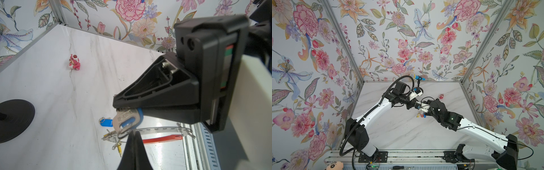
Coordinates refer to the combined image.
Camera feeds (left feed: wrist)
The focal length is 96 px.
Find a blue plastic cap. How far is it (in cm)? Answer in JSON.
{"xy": [125, 117], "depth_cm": 8.8}
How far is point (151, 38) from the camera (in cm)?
63.5
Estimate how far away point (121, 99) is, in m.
0.10
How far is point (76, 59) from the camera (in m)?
0.39
